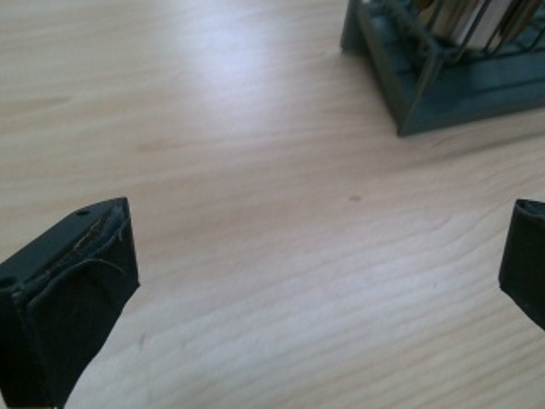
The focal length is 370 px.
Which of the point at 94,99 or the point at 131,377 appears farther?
the point at 94,99

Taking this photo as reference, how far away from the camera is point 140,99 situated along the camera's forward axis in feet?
0.80

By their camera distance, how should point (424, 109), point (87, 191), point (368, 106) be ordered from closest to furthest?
point (87, 191)
point (424, 109)
point (368, 106)

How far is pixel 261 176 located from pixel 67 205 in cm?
10.5

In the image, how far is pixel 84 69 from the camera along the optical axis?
0.26 m

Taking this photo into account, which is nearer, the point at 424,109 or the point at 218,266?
the point at 218,266

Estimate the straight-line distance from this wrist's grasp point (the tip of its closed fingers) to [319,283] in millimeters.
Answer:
78

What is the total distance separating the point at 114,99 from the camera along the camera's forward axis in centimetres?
24.2

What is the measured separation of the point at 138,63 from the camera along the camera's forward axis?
26.4cm

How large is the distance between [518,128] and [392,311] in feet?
0.55

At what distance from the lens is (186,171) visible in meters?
0.21

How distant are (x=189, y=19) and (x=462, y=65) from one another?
0.685ft

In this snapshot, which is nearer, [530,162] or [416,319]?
[416,319]

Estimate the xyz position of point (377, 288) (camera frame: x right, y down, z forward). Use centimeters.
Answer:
(5.1, 4.1, 18.0)

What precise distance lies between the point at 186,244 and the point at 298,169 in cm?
7.8

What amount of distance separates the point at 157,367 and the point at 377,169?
0.16 m

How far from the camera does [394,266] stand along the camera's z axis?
186mm

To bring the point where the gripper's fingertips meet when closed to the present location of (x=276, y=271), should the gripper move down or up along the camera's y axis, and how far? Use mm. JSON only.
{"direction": "down", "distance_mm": 31}

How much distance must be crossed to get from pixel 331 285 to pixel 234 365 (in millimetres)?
58

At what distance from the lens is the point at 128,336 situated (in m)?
0.16

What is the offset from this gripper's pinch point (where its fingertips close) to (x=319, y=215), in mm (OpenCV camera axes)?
(14, 4, 90)

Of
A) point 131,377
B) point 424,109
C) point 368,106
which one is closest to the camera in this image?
point 131,377

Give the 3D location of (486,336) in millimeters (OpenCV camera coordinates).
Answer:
(99, 61, 168)

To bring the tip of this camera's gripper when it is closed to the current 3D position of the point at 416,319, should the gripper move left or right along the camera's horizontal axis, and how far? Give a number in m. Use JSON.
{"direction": "right", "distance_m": 0.056}

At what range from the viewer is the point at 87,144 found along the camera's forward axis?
0.724ft

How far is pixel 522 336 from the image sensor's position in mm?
169

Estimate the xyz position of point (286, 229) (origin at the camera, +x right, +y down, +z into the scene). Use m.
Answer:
(0.008, 0.013, 0.196)
